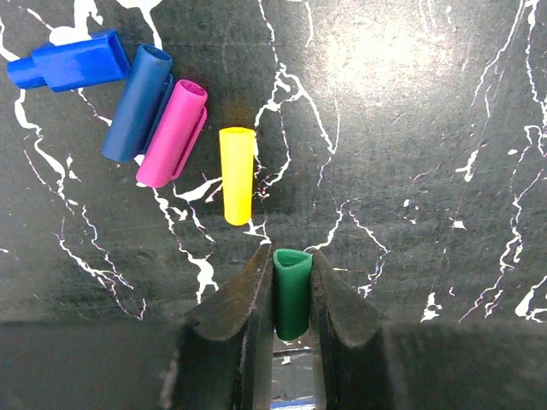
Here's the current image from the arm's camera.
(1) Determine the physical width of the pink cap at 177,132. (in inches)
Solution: Maybe 0.6 in.
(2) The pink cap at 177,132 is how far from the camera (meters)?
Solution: 0.129 m or so.
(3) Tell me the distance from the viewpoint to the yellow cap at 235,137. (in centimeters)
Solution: Somewhere near 13.0 cm.
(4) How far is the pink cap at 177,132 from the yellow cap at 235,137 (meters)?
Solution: About 0.020 m, straight-line.
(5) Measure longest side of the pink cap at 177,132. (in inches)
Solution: 1.6 in, roughly.
